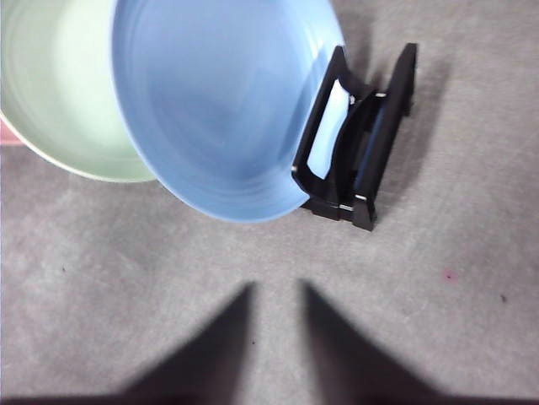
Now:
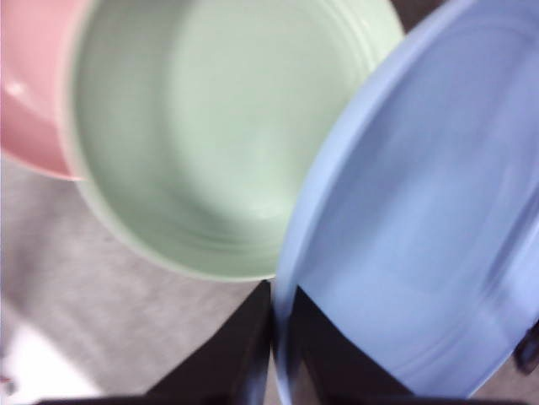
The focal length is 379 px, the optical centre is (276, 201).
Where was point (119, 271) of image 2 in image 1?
[2, 253]
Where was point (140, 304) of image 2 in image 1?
[19, 277]
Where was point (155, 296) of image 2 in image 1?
[35, 265]
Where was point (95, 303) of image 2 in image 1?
out of view
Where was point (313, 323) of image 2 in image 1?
on the gripper
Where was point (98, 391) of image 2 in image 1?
out of view
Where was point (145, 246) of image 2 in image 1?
[21, 133]
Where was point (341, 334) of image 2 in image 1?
on the gripper
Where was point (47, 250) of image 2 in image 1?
out of view
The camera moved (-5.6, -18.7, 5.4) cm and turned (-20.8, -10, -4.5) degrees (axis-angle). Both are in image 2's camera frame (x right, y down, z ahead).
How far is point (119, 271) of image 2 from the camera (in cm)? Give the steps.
Match in image 1: (2, 253)
Lens distortion: small
Without the rotation = (2, 253) rotated by (20.8, 10, 4.5) degrees = (90, 97)
Disparity in y = 97 - 271 = -174 px
Pixels from centre = 97 - 201 = -104 px
Depth = (focal length × move down - pixels from centre × move ahead) / disparity = (379 × (-18.7) - (-104) × 5.4) / (-174) = (-7087.3 - (-561.6)) / (-174) = -6525.7 / (-174) = 37.5 cm
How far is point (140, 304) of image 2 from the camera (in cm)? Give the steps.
Match in image 1: (19, 277)
Lens distortion: small
Without the rotation = (19, 277) rotated by (20.8, 10, 4.5) degrees = (106, 121)
Disparity in y = 121 - 304 = -183 px
Pixels from centre = 121 - 201 = -80 px
Depth = (focal length × move down - pixels from centre × move ahead) / disparity = (379 × (-18.7) - (-80) × 5.4) / (-183) = (-7087.3 - (-432)) / (-183) = -6655.3 / (-183) = 36.4 cm
